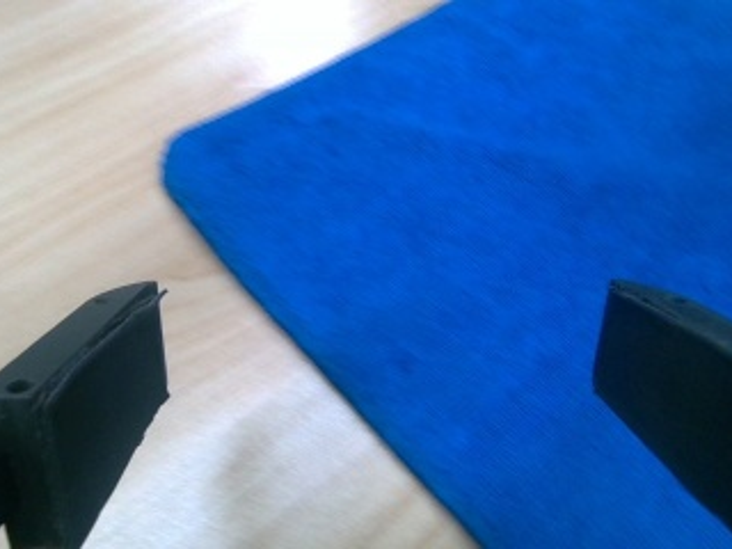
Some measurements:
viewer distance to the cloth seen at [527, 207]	18.9 cm
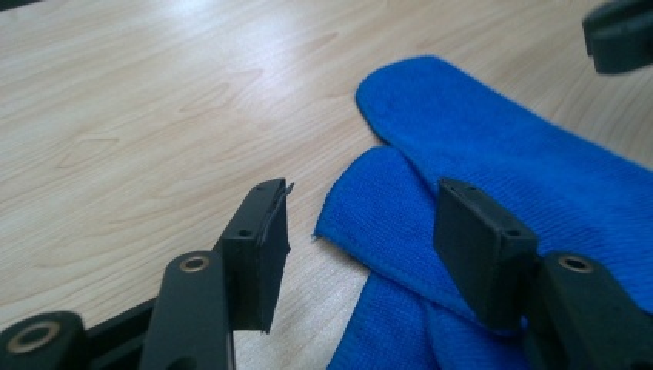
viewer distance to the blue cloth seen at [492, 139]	18.8 cm
